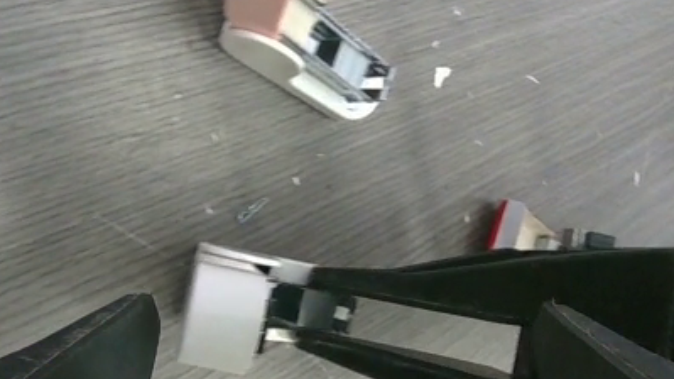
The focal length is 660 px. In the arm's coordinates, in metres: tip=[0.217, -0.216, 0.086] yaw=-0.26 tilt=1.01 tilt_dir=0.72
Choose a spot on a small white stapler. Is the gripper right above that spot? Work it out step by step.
Small white stapler: at (222, 310)
Where the gripper would land: (215, 276)
Error right in the image ≈ 0.002 m
Error up in the image ≈ -0.010 m
Image right, in the arm's axes = (cos(yaw), sin(yaw)) = (cos(-0.26), sin(-0.26)) = (0.966, -0.257)
Image up, in the arm's axes = (-sin(yaw), cos(yaw)) = (0.257, 0.966)
Move = error right × image right + error up × image up = 0.002 × (0.966, -0.257) + (-0.010) × (0.257, 0.966) = (-0.001, -0.010) m
Goal = tip + move = (0.217, -0.216) + (-0.001, -0.010) = (0.216, -0.226) m
Length of the move = √((-0.001)² + (-0.010)²) = 0.010 m
Lined up (within 0.02 m)? 0.010 < 0.02, so yes
